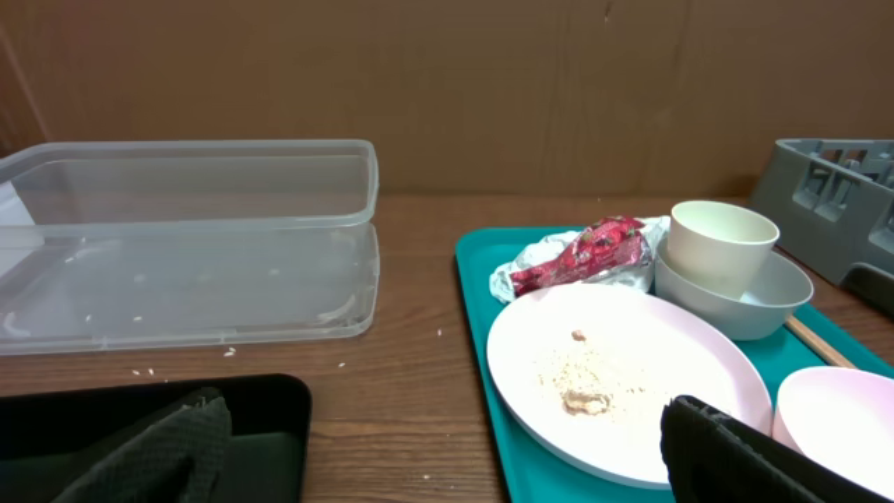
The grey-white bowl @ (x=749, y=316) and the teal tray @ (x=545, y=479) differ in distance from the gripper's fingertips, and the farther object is the grey-white bowl.
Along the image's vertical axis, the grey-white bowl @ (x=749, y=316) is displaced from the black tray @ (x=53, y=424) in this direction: up.
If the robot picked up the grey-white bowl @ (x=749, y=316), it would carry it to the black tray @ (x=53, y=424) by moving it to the left in the frame.
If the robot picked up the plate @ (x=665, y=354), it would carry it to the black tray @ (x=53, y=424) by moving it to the left in the frame.
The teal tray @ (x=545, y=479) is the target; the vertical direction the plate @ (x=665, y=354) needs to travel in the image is down.
